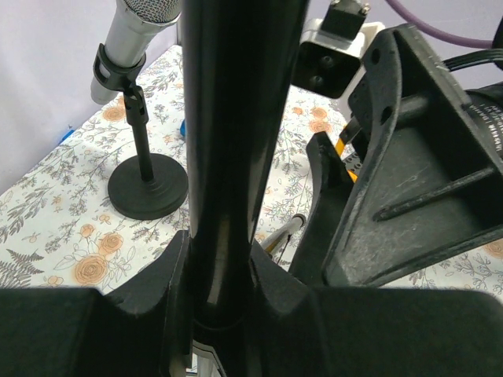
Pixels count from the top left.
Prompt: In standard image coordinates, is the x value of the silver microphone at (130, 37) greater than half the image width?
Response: no

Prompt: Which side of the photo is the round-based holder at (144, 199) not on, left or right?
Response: right

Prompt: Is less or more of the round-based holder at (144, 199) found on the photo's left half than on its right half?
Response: more

